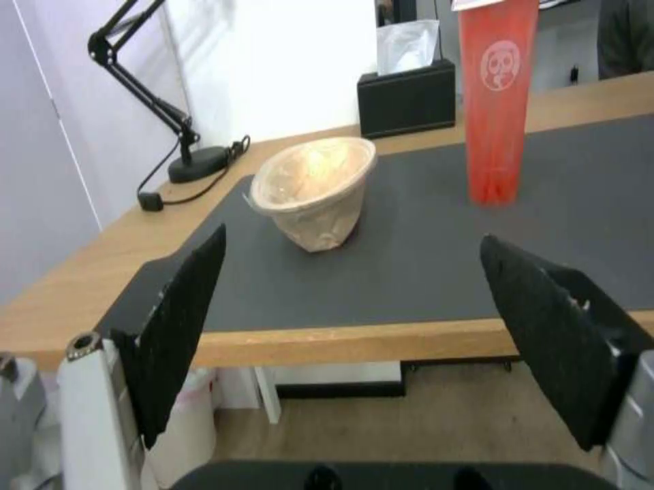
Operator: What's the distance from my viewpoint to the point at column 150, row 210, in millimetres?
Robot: About 622 mm
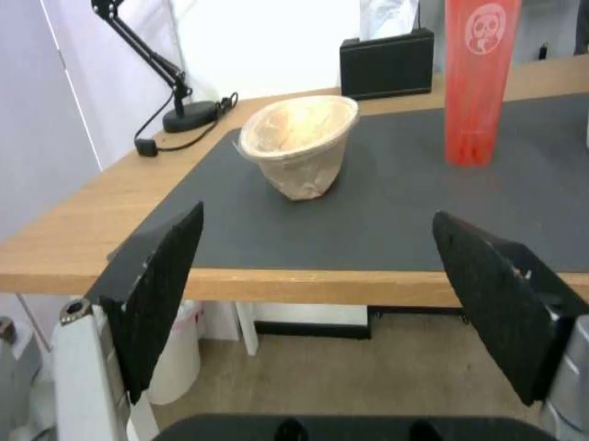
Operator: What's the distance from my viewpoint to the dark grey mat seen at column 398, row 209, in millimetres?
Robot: About 331 mm
